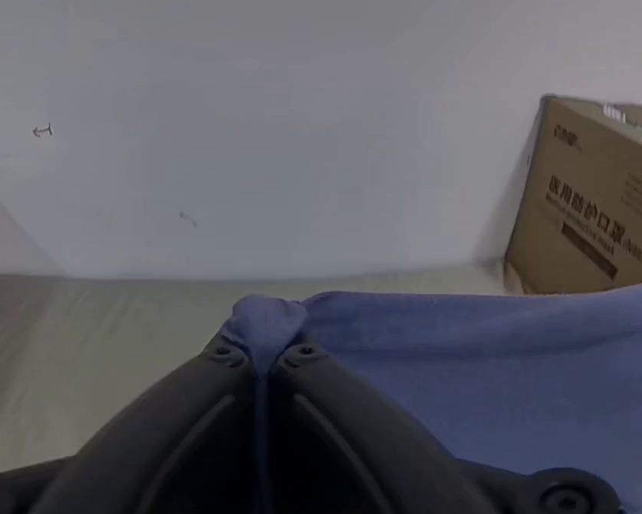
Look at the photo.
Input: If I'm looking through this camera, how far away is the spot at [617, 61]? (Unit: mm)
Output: 1017
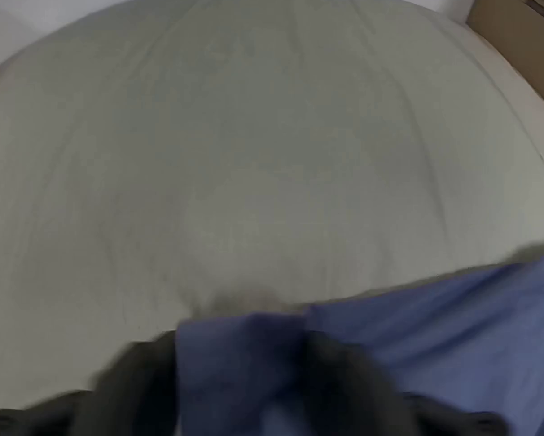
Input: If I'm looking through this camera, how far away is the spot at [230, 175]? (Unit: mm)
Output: 144
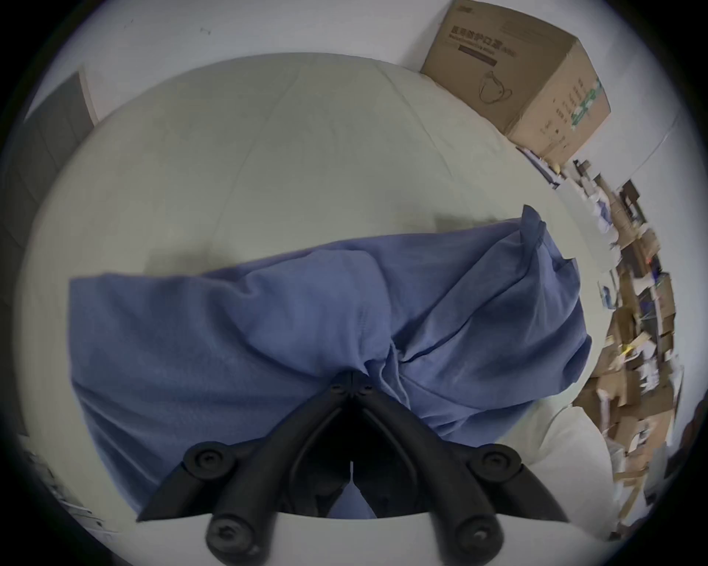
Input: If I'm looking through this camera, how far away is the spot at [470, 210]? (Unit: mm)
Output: 192
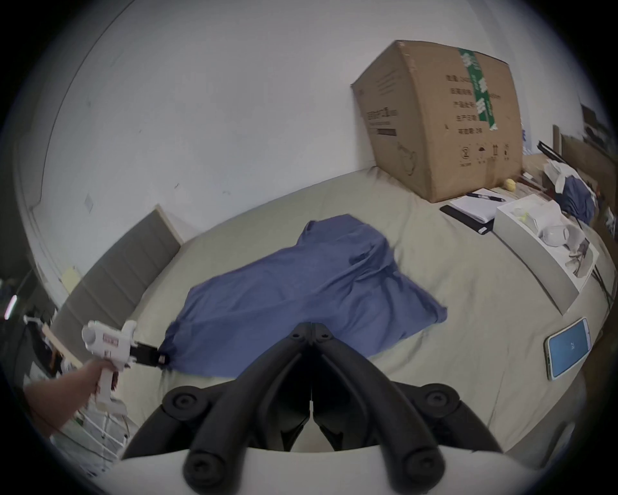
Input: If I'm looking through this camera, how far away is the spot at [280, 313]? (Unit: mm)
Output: 361
